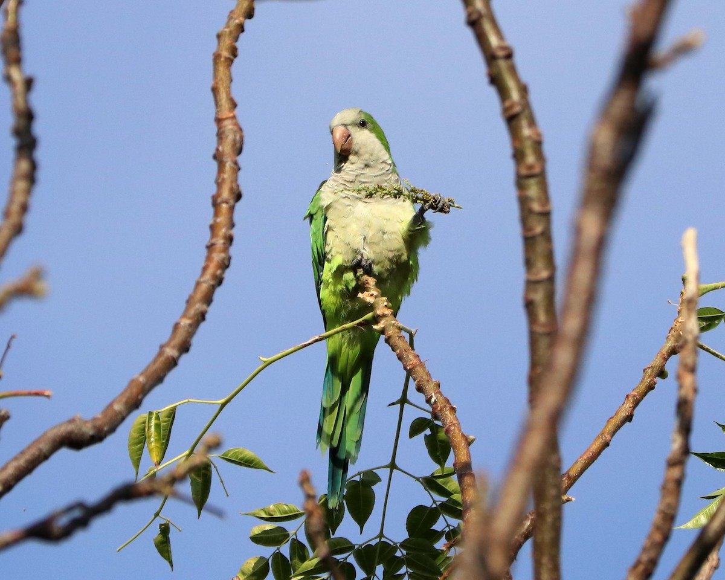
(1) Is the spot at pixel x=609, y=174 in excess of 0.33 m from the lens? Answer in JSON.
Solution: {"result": true}
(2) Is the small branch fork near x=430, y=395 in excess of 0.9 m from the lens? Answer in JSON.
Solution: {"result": false}
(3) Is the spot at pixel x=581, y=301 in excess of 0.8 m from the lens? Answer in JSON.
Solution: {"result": false}
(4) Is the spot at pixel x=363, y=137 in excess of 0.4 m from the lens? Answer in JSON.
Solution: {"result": true}
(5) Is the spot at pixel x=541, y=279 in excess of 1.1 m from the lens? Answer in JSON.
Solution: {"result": false}
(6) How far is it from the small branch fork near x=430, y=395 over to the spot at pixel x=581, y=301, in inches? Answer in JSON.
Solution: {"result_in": 11}
